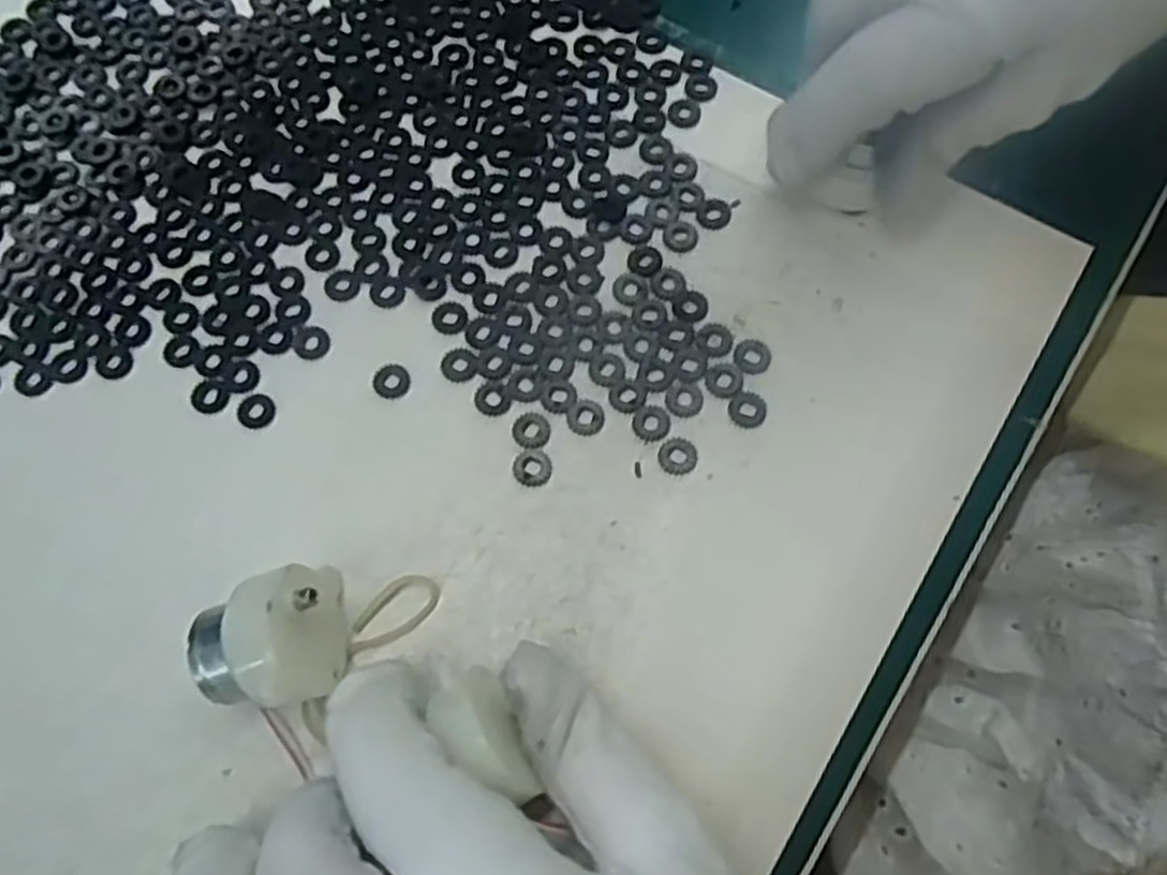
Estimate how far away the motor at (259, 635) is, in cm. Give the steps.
Edge pixels: (187, 638), (351, 638)
Real span ≈ 4.0 cm
Apparent span = 351 − 187 = 164 px
Focal length ≈ 850 px
Distance = focal length × real span ÷ apparent span = 850 × 4.0 ÷ 164 = 20.7 cm
